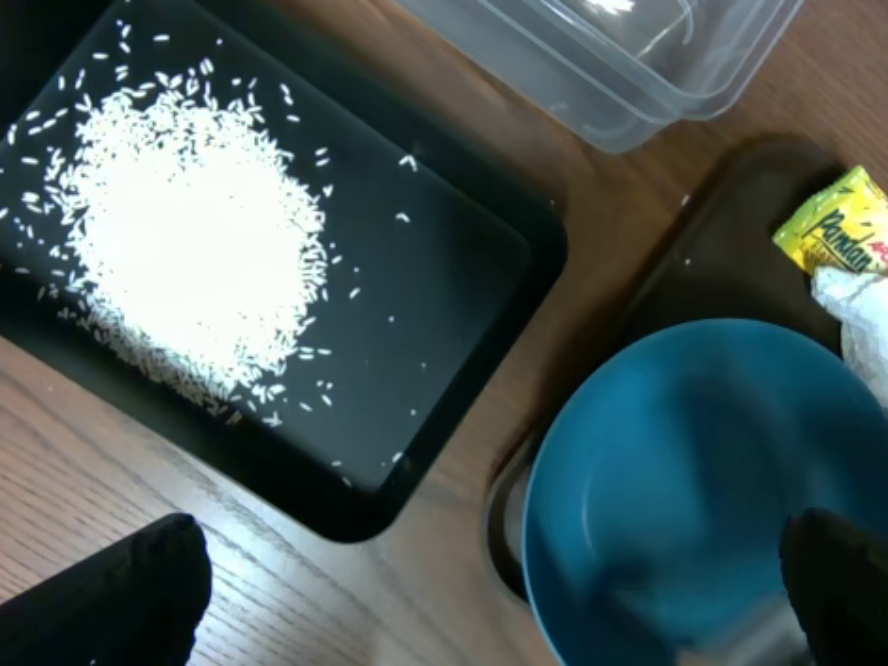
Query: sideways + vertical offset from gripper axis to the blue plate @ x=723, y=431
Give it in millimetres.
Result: 129 mm right, 129 mm down
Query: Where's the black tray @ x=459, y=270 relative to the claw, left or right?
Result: left
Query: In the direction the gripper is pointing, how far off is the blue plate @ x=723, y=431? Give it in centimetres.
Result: 21.0 cm
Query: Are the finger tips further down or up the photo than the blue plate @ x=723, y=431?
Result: down
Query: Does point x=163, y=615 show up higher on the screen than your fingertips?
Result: no
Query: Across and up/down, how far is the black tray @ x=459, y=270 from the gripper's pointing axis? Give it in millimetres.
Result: 17 mm left, 44 mm down
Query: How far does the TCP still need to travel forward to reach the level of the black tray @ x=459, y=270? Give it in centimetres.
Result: 23.5 cm
